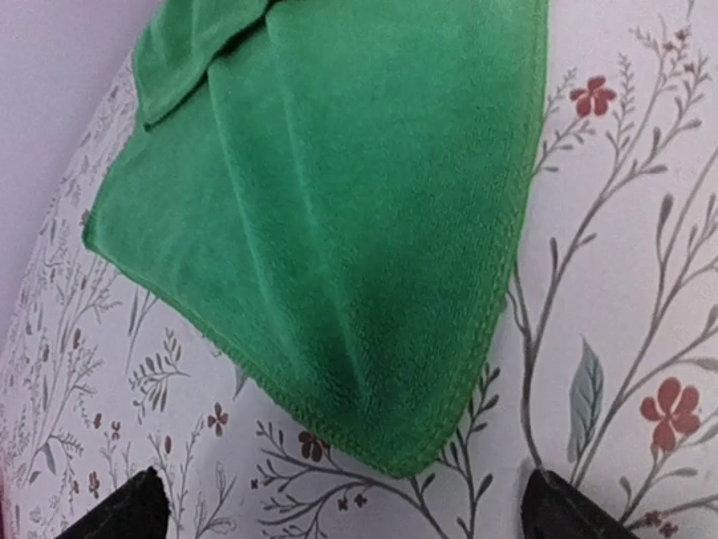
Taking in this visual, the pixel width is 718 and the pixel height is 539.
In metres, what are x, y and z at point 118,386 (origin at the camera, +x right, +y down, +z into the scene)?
(-0.131, 0.064, 0.218)

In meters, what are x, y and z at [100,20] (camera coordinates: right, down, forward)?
(-0.277, -0.270, 0.383)

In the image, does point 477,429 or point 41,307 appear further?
point 41,307

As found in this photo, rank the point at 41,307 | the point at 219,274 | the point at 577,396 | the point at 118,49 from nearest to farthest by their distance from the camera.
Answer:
the point at 577,396
the point at 219,274
the point at 41,307
the point at 118,49

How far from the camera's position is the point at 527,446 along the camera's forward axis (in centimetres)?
10.0

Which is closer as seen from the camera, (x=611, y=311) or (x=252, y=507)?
(x=611, y=311)

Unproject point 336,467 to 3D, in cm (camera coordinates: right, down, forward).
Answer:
(-0.7, 6.1, 12.9)

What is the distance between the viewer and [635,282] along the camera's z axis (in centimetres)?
9.6

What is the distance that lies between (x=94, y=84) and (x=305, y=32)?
13.92 inches

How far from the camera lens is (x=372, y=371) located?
0.415ft

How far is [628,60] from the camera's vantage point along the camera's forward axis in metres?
0.109

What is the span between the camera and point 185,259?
0.655 ft

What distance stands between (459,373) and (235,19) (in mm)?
216

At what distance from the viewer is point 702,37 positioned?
96 mm

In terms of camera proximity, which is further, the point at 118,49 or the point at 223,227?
the point at 118,49

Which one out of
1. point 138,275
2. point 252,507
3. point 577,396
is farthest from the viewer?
point 138,275

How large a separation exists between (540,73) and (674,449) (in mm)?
111

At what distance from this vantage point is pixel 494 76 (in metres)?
0.129

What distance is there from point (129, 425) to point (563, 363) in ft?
0.670

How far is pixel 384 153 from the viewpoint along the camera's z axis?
0.147 meters

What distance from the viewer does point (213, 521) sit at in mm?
152

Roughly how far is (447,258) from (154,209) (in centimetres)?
17.8

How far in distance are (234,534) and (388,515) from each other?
69 mm
